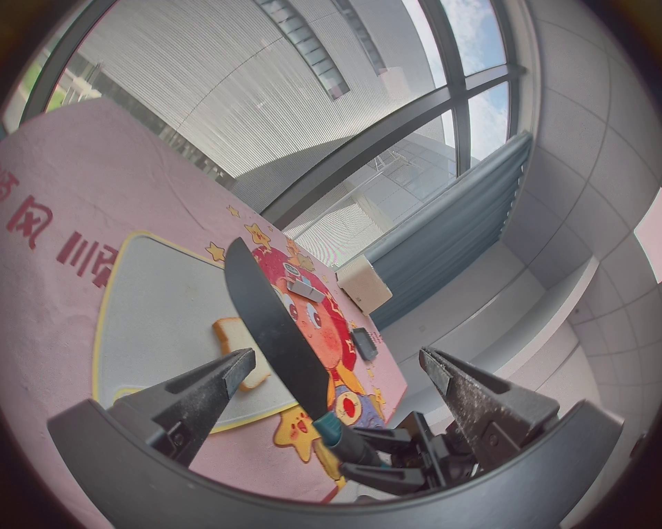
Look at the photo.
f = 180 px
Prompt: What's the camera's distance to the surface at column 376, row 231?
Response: 1337 millimetres

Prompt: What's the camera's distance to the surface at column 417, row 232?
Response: 1149 millimetres

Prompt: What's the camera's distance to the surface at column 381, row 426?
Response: 296 millimetres

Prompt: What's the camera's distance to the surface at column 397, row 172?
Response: 1032 millimetres

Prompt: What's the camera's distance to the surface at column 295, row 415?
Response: 175 millimetres

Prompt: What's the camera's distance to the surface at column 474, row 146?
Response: 1027 millimetres

